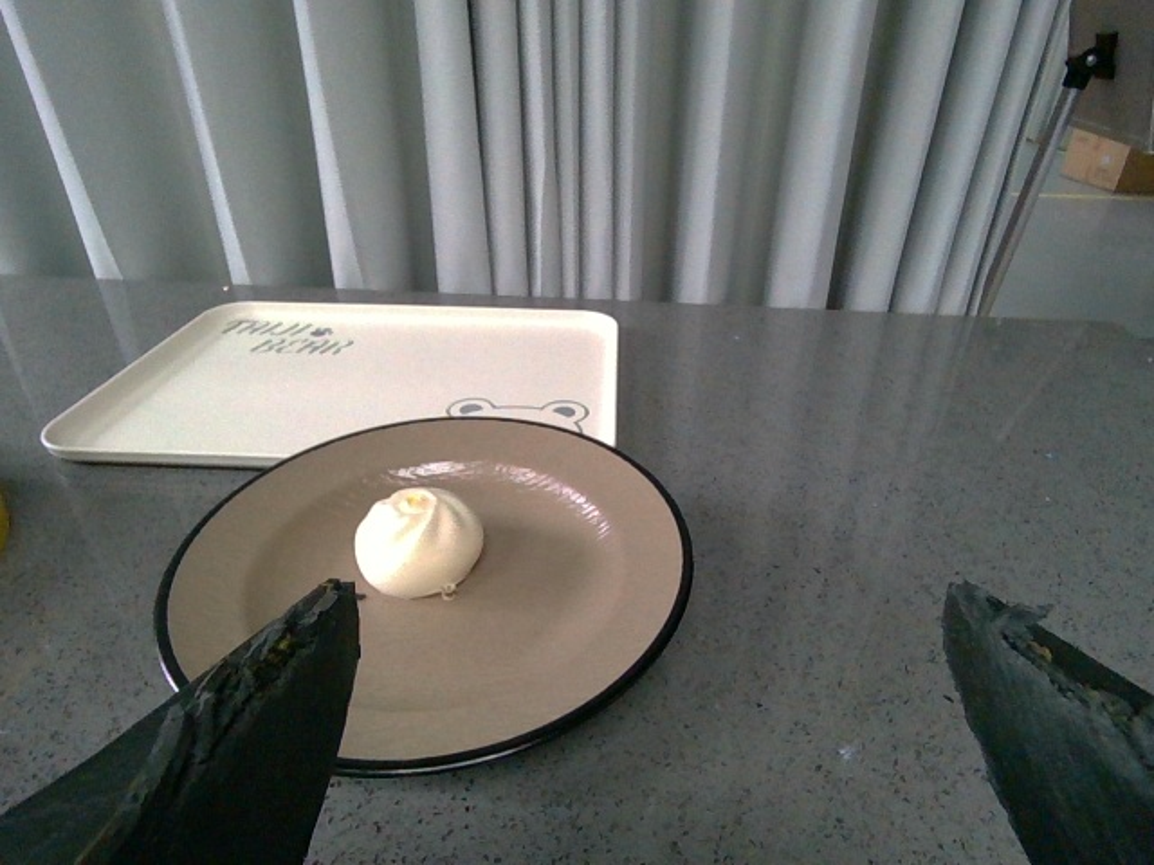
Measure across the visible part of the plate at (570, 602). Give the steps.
Real size ≈ 20.7 cm
Edge pixels: (160, 640), (690, 551)
Apparent size = √((690 − 160)² + (640 − 551)²) = 537 px
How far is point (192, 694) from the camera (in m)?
0.07
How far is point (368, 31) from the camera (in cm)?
61.6
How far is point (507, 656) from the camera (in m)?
0.29
